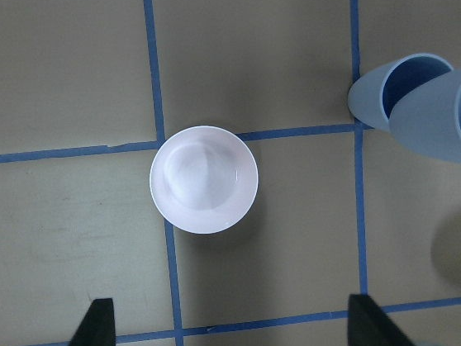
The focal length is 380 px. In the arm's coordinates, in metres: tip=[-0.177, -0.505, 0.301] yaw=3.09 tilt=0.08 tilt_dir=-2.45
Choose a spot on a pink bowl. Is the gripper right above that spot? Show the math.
Pink bowl: pixel (204, 179)
Where the gripper would land: (196, 200)
Offset right in the image ≈ 0.010 m
Offset up in the image ≈ 0.025 m
Image right, in the arm's axes = (cos(yaw), sin(yaw)) = (cos(3.09), sin(3.09)) = (-0.999, 0.052)
Image up, in the arm's axes = (-sin(yaw), cos(yaw)) = (-0.052, -0.999)
Move = offset right × image right + offset up × image up = 0.010 × (-0.999, 0.052) + 0.025 × (-0.052, -0.999) = (-0.011, -0.024) m
Target = tip + move = (-0.177, -0.505) + (-0.011, -0.024) = (-0.188, -0.529) m
Length of the move = √((-0.011)² + (-0.024)²) = 0.026 m
Lined up (within 0.02 m)? 0.026 ≥ 0.02, so no
